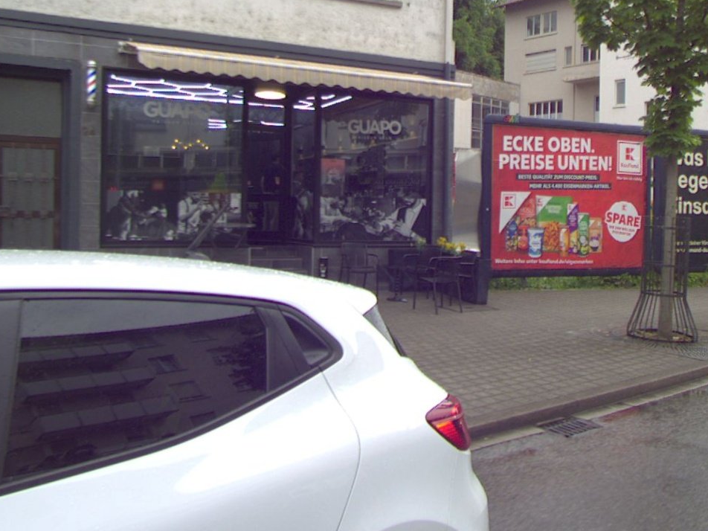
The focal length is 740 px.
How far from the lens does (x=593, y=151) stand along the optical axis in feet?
45.6

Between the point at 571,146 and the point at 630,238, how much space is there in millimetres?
2160

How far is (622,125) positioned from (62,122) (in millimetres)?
9994

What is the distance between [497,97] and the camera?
57.2 metres

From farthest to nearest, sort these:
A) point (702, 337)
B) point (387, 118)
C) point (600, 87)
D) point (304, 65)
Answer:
point (600, 87) → point (387, 118) → point (304, 65) → point (702, 337)

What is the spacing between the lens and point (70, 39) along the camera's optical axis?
1028 cm

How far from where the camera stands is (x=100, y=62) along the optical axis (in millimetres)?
10446

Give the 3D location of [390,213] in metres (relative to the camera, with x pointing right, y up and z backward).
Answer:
(0.63, 0.85, -12.50)

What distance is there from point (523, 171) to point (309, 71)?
16.6 ft

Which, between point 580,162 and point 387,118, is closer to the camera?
point 387,118

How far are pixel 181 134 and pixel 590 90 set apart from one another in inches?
1756

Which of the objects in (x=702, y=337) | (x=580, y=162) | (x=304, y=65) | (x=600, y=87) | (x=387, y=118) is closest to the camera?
(x=702, y=337)

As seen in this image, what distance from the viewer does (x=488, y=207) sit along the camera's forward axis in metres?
13.1

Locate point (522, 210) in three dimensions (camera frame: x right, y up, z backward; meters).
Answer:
(3.09, 0.98, -13.40)

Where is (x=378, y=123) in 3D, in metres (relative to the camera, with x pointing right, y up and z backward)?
(0.43, 2.30, -12.28)

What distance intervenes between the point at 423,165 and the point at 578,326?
4.69 metres

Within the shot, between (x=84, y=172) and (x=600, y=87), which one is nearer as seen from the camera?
(x=84, y=172)

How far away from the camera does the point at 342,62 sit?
38.8ft

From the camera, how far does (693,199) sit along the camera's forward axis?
590 inches

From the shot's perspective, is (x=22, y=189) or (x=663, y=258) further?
(x=22, y=189)

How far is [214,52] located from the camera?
1053cm

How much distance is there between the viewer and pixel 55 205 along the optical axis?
1071cm

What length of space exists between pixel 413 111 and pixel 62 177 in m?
6.09
